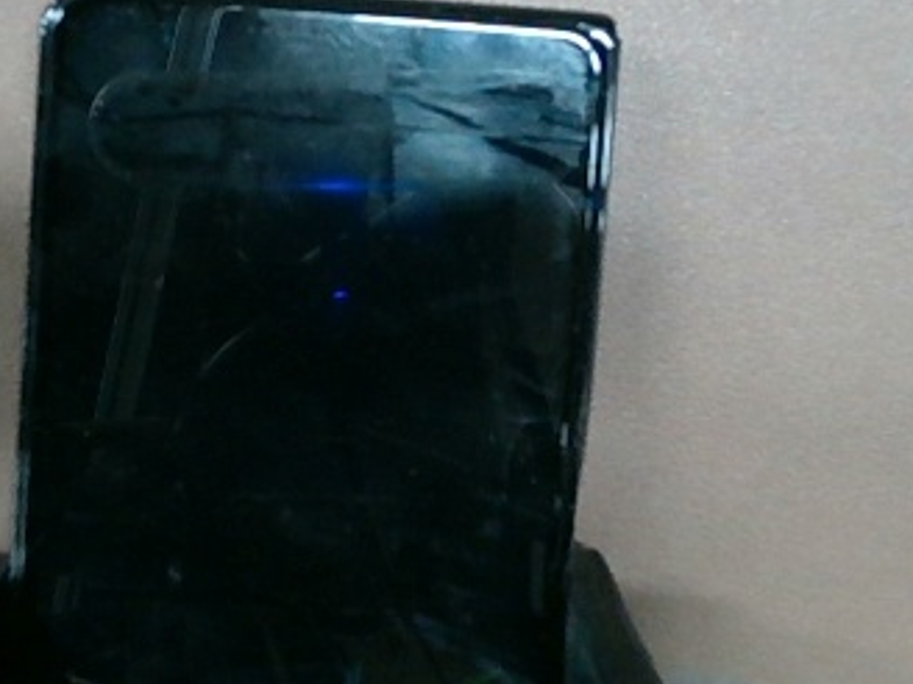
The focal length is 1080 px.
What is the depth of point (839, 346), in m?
0.148
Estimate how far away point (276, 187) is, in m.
0.133
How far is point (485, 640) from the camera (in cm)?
13.5
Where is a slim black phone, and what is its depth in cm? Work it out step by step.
Location: (321, 207)
Edges: (23, 407), (579, 439)
Size in pixels = √((579 − 23)² + (439 − 407)²) = 557 px
Actual size ≈ 7.0 cm
Depth = focal length × actual size / size in pixels = 1080 × 7.0 / 557 = 13.6 cm
